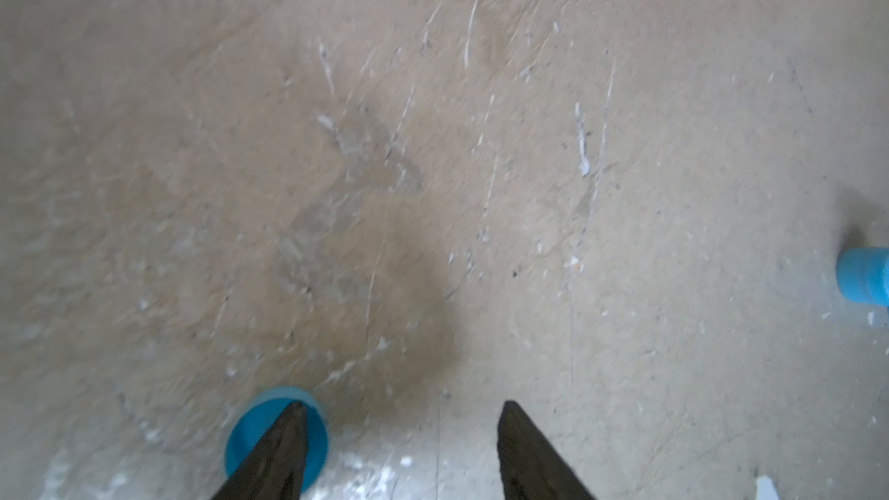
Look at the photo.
In the wrist camera view, aligning the jaws with the small round blue plastic cap at (270, 404) takes a move of 3.8 centimeters to the left and 0.4 centimeters up.
